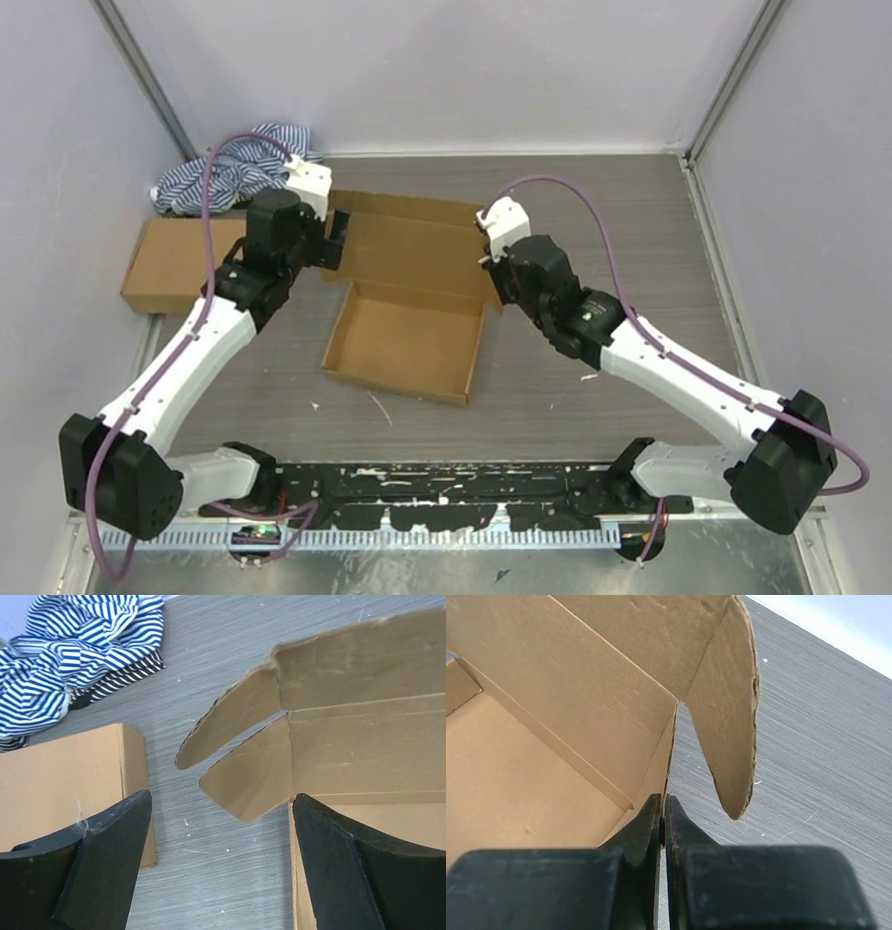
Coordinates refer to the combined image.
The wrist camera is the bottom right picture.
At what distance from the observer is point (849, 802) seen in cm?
41.1

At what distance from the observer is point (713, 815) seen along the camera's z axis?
366 mm

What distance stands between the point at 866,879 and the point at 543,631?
0.485 metres

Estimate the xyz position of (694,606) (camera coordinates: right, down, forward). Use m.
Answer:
(0.010, -0.056, 0.096)

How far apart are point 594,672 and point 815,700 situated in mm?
408

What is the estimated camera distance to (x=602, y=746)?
0.241 m

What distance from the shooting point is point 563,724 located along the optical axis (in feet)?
0.840

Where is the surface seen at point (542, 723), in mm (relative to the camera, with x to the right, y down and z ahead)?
(-131, -45, 290)

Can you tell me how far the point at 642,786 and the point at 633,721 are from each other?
0.287ft

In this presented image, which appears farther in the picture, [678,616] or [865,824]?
[865,824]

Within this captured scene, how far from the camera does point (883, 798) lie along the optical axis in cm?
42.4

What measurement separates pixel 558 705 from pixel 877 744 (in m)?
0.493

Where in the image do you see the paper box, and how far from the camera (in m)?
(551, 700), 0.231 m

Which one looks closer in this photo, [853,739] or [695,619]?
[695,619]

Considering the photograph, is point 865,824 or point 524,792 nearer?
point 524,792

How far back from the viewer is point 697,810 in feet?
1.192

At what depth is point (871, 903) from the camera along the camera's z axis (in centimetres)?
37.5

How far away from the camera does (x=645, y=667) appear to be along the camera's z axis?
136 millimetres
